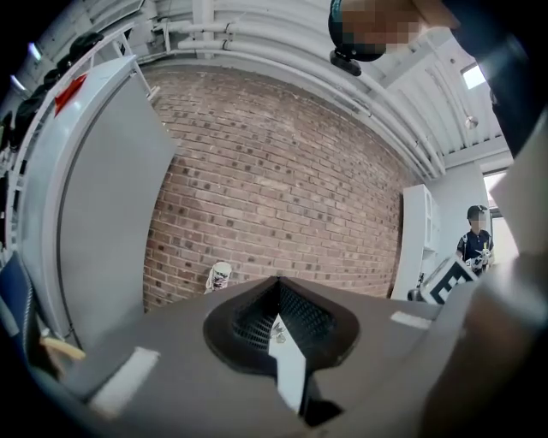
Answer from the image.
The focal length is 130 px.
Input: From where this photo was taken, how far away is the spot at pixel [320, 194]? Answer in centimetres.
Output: roughly 84.8 centimetres
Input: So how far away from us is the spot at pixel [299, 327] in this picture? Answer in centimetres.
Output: roughly 7.6 centimetres
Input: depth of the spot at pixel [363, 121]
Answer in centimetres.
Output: roughly 107.4 centimetres
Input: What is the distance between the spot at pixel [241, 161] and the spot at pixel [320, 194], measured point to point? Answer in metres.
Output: roughly 0.555 metres
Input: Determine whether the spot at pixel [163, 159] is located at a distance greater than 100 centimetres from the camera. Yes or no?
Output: no
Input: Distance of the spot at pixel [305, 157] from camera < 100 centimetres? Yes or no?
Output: yes
